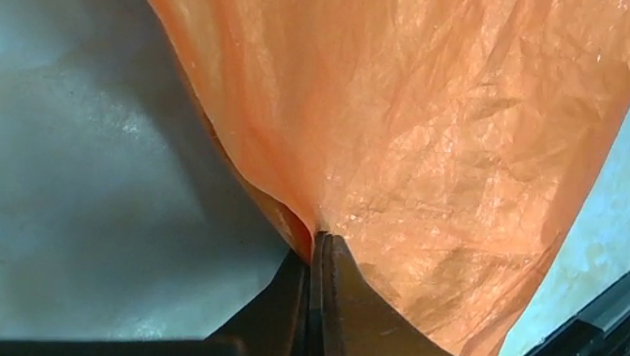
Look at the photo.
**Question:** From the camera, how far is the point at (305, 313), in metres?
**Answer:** 0.095 metres.

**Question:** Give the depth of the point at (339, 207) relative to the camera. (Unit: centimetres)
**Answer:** 15.2 centimetres.

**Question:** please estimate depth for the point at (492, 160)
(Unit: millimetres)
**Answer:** 186 millimetres.

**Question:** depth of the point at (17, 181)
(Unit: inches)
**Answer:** 3.9 inches.

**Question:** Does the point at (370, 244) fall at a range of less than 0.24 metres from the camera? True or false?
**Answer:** True.

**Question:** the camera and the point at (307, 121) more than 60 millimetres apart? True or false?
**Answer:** True.

